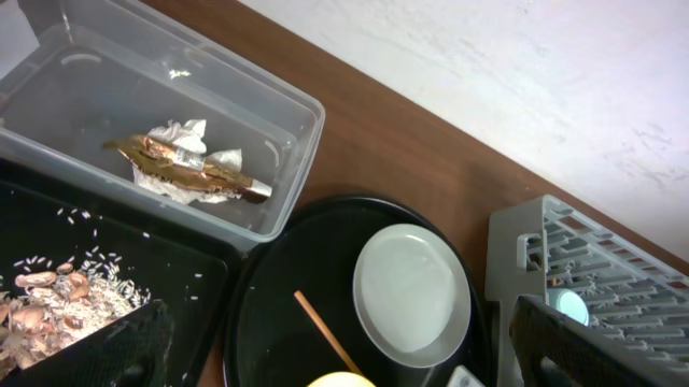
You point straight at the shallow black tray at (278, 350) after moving 7.7 cm to the left and 26.1 cm down.
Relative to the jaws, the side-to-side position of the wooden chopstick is 5.6 cm to the left.
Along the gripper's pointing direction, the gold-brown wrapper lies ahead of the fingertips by 27.1 cm.
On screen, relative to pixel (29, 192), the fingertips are lower.
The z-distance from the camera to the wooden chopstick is 42.5 cm.
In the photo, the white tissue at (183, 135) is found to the left of the gripper.
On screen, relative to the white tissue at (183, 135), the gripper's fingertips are lower.
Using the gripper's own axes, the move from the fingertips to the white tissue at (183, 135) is 17.8 cm to the left, 3.8 cm down and 30.0 cm forward.
